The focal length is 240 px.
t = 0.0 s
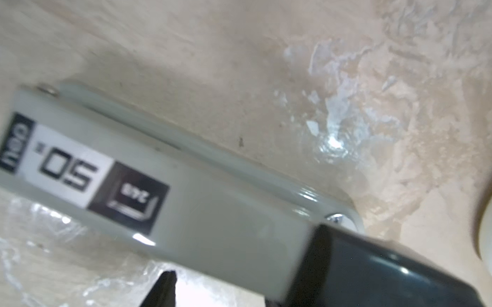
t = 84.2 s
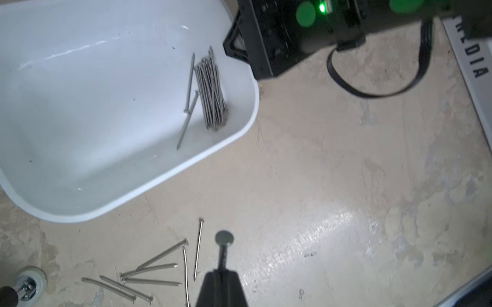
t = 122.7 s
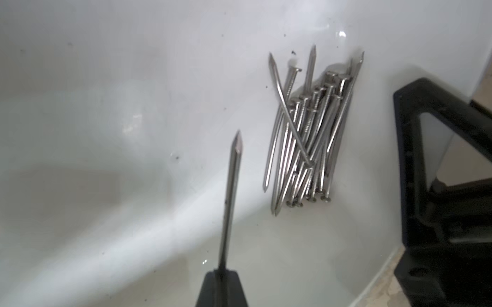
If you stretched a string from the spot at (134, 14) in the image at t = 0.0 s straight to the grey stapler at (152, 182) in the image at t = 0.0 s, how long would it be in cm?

6.3

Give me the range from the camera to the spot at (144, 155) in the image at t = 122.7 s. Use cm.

12.1

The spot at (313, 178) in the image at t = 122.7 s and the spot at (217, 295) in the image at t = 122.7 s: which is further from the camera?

spot at (313, 178) in the image at t = 122.7 s

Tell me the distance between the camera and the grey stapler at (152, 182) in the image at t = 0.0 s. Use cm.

5.6

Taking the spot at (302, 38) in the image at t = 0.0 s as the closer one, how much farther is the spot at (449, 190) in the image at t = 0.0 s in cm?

5.0

